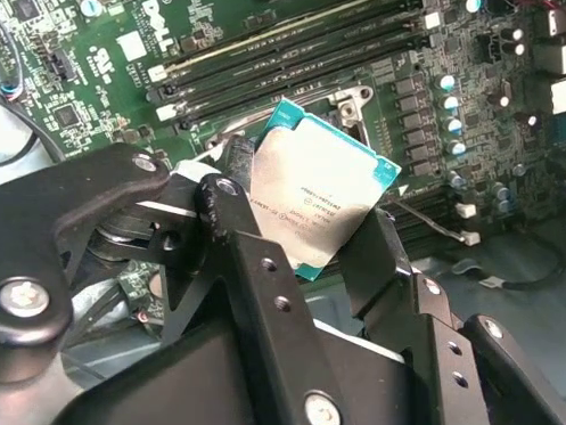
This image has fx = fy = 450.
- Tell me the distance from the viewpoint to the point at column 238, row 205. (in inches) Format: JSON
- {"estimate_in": 4.2}
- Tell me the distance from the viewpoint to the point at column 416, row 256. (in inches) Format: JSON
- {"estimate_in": 12.3}
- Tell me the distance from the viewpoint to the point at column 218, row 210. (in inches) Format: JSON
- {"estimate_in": 4.0}
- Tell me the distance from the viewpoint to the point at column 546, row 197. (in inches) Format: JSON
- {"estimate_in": 11.7}
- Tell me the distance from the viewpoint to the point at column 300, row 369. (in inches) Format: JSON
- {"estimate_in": 2.6}
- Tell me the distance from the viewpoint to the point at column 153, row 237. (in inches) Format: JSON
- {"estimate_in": 4.1}
